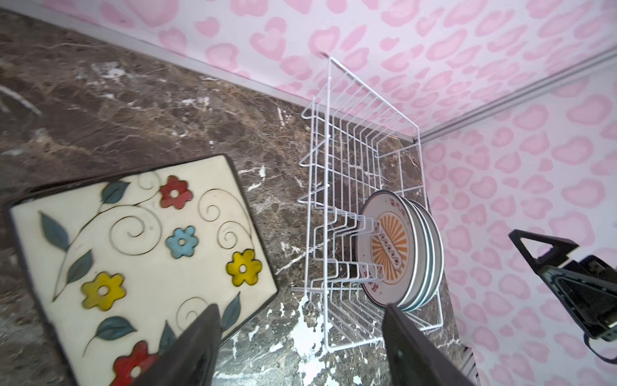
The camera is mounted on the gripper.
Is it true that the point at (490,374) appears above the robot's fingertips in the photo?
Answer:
no
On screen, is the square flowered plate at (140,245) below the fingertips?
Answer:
no
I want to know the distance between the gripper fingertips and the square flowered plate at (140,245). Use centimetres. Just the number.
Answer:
23.2
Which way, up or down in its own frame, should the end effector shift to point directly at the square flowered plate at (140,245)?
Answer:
down
